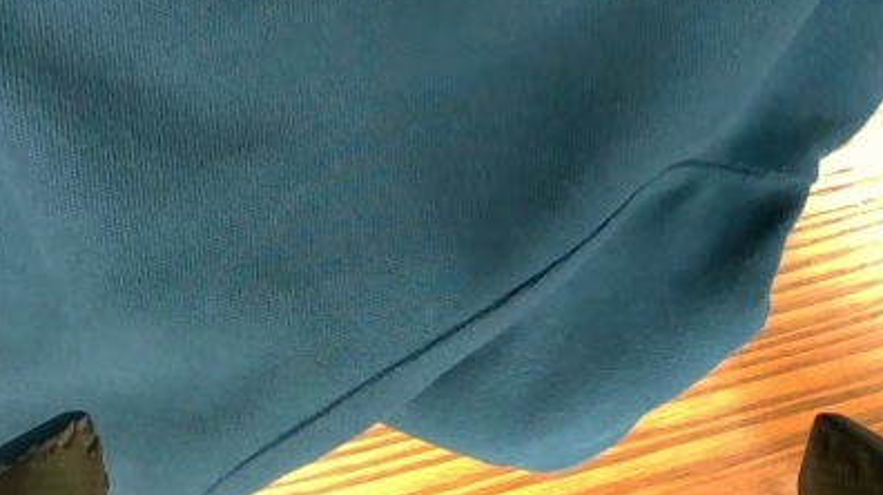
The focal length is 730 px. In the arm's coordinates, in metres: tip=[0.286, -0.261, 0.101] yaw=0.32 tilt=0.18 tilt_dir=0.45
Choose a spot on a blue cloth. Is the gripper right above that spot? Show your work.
Blue cloth: pixel (302, 105)
Going straight down, the gripper lands at: (382, 155)
Error right in the picture: about -0.019 m
Error up in the picture: about 0.015 m
Picture right, in the arm's axes = (cos(yaw), sin(yaw)) = (cos(0.32), sin(0.32)) = (0.949, 0.315)
Picture up, in the arm's axes = (-sin(yaw), cos(yaw)) = (-0.315, 0.949)
Move = error right * picture right + error up * picture up = -0.019 * (0.949, 0.315) + 0.015 * (-0.315, 0.949) = (-0.023, 0.008) m
Target = tip + move = (0.286, -0.261) + (-0.023, 0.008) = (0.263, -0.253) m
Distance to move = sqrt((-0.023)^2 + 0.008^2) = 0.024 m
Lined up (within 0.02 m)? 0.024 >= 0.02, so no
